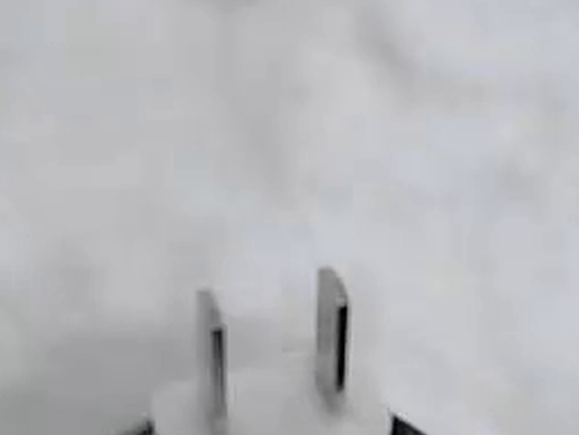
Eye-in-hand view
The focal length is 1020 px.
Tell me if the two-prong plug seen at (266,406) is beyond 30 centimeters from the camera. Write 1 for yes and 0 for no.

0

Tell me if point (25,260) is beyond 30 centimeters from the camera. Write 1 for yes and 0 for no.

0

Tell me if point (415,249) is beyond 20 centimeters from the camera. Write 1 for yes and 0 for no.

0

Tell me if point (381,134) is beyond 30 centimeters from the camera. Write 1 for yes and 0 for no.

0

Tell me if point (431,109) is beyond 20 centimeters from the camera. Write 1 for yes and 0 for no.

0

Tell me if point (541,413) is beyond 25 centimeters from the camera. Write 1 for yes and 0 for no.

0

Find the distance between point (136,411) and the camera. Give it in centimetres.

13.5 centimeters

